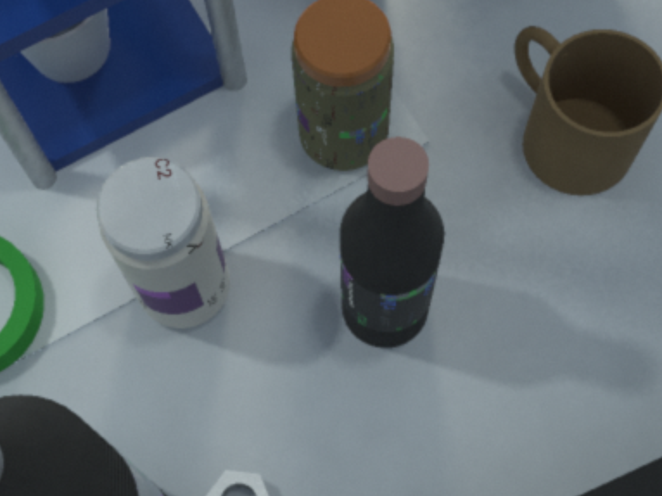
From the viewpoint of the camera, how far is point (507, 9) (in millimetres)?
835

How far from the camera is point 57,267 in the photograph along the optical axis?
2.510 ft

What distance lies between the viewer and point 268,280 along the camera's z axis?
0.761 meters

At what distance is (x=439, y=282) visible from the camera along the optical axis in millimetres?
758

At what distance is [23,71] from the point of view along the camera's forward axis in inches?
31.69

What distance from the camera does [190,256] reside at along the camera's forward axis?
63.5 centimetres
